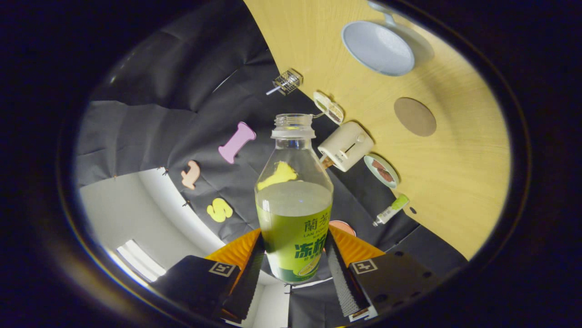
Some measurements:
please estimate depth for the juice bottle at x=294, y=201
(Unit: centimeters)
9 cm
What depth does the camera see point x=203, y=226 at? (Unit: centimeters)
114 cm
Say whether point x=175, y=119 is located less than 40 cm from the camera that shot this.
no
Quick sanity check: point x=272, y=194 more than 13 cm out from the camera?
no
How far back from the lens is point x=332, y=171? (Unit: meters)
0.78 m
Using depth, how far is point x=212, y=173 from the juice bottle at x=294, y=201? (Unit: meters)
1.05 m
